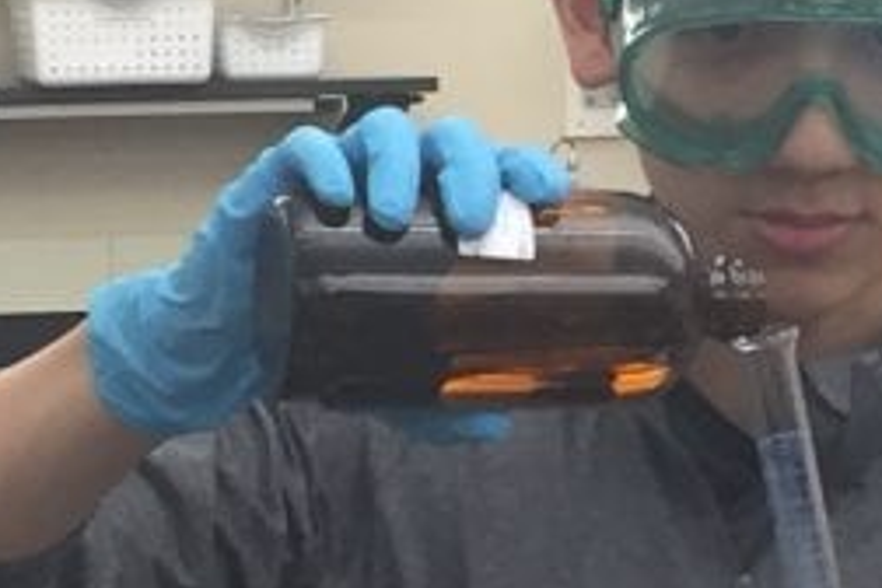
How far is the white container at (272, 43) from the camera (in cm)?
455.1
